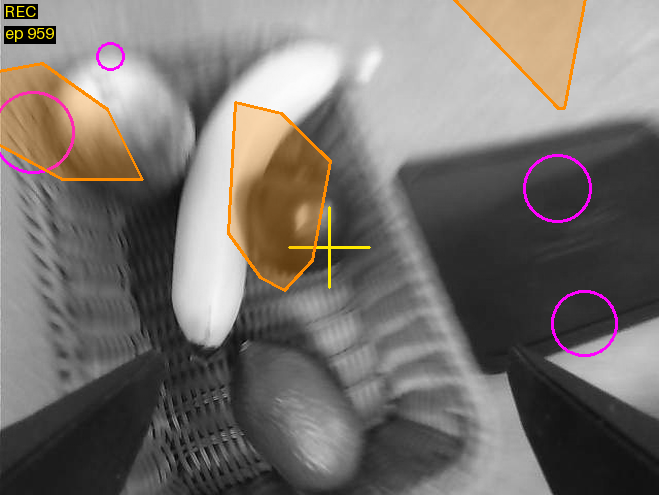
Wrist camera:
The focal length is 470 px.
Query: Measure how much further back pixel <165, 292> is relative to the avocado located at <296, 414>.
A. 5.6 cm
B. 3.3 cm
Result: A. 5.6 cm
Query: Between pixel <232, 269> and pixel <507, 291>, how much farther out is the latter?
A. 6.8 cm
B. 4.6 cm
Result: A. 6.8 cm
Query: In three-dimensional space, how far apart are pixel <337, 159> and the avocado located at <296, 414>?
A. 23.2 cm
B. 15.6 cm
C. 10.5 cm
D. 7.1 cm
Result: B. 15.6 cm
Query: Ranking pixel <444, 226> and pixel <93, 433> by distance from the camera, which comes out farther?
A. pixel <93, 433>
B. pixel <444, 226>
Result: B. pixel <444, 226>
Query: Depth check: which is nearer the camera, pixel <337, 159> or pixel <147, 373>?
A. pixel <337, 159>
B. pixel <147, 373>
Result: B. pixel <147, 373>
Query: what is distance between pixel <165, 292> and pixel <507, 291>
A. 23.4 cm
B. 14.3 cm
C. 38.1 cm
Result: A. 23.4 cm
